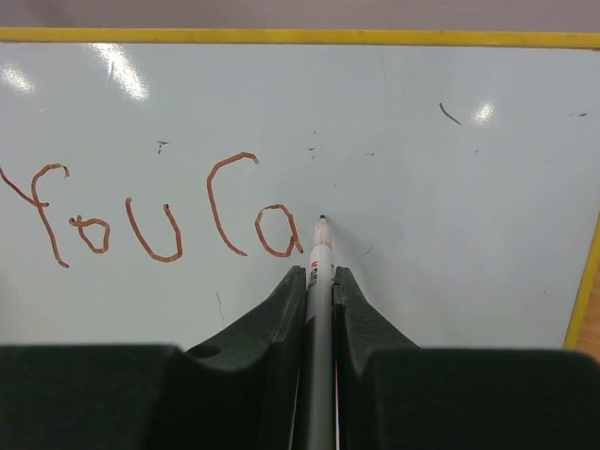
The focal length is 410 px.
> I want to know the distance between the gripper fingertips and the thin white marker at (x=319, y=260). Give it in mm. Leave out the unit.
7
